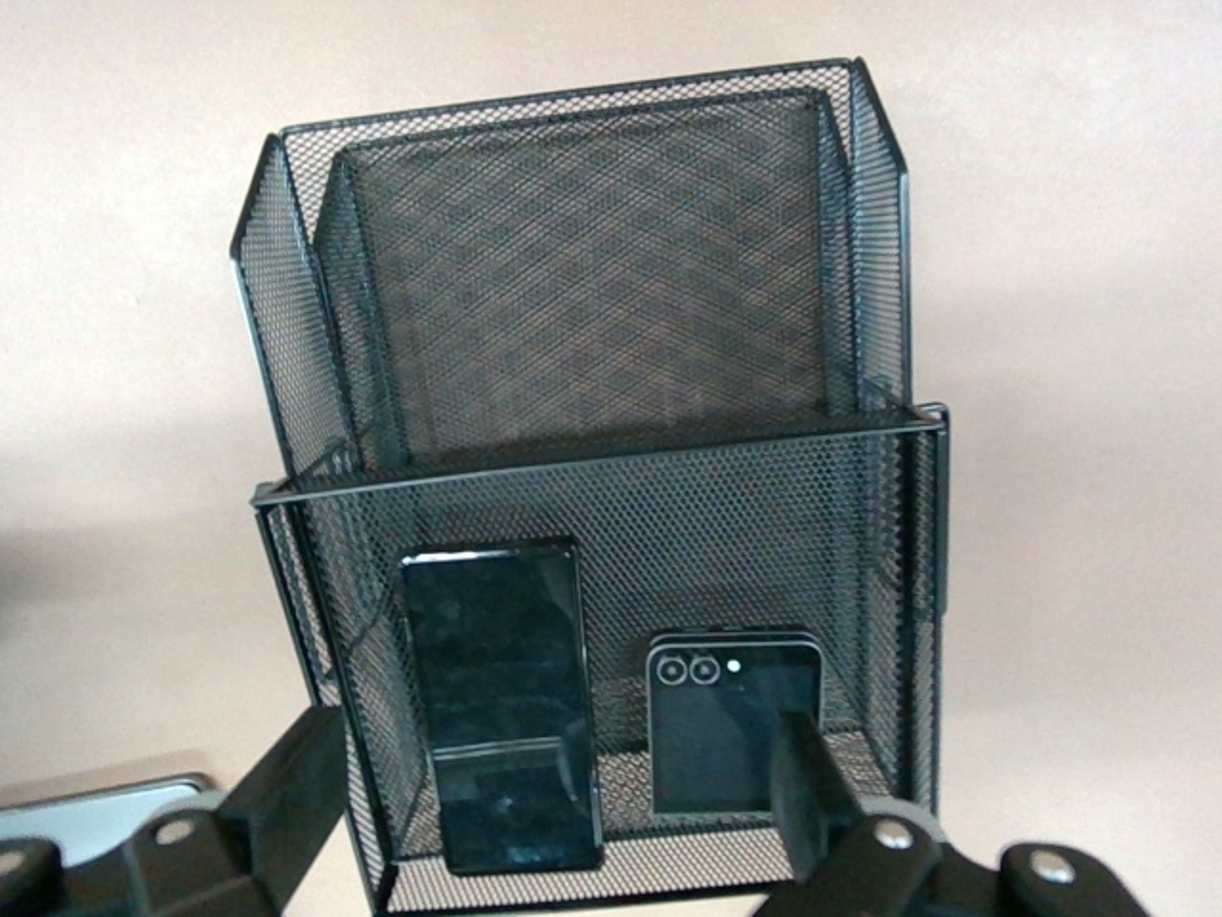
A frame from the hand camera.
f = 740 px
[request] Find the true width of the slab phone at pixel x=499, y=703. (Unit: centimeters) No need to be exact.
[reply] approx. 7 centimeters
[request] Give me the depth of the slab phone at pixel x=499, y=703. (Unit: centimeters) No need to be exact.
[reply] approx. 32 centimeters
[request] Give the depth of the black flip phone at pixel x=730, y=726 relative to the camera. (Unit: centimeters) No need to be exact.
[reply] approx. 30 centimeters
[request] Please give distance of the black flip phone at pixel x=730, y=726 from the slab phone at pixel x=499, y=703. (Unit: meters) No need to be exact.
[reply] approx. 0.10 meters
